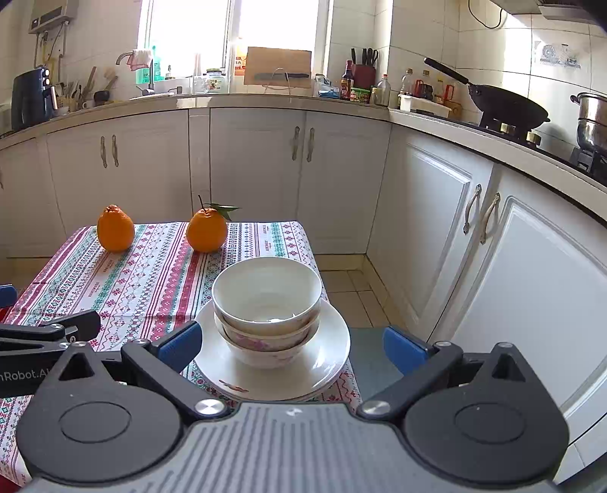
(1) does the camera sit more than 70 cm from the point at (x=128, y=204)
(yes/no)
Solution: Yes.
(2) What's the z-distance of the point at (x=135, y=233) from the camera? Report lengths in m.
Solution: 0.567 m from the camera.
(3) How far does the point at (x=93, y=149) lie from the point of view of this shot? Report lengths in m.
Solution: The depth is 0.945 m.
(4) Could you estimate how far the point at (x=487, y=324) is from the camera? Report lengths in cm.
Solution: 60.7 cm.
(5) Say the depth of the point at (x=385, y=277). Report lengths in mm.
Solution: Its depth is about 1227 mm.
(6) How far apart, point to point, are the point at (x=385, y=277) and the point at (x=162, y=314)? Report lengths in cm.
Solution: ~104.4 cm
